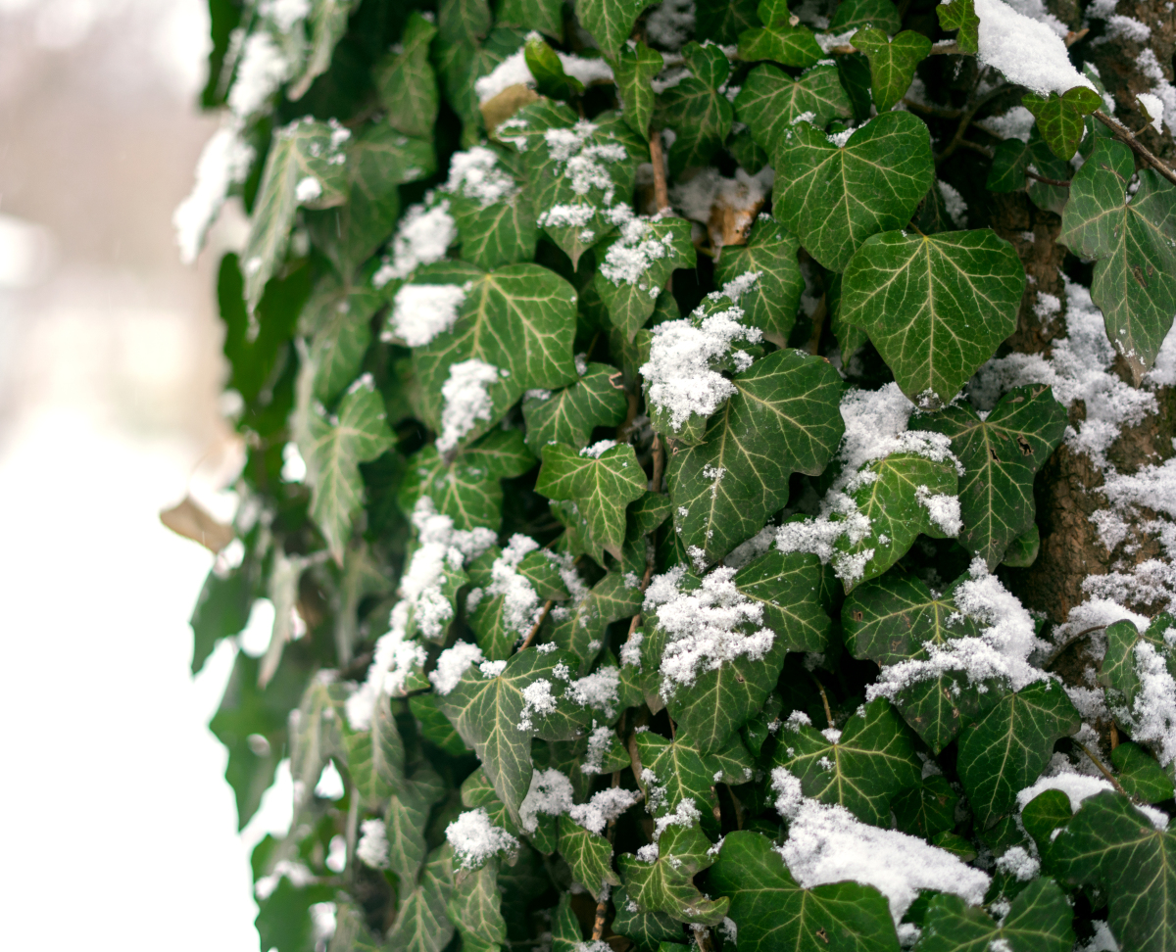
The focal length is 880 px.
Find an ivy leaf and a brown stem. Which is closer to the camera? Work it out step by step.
Ivy leaf: at (757, 449), depth ≈ 26.6 cm
Brown stem: at (659, 171), depth ≈ 30.7 cm
Depths: 26.6 < 30.7
Closer: ivy leaf
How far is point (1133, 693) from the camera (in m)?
0.254
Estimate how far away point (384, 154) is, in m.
0.365
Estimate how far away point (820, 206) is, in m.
0.269
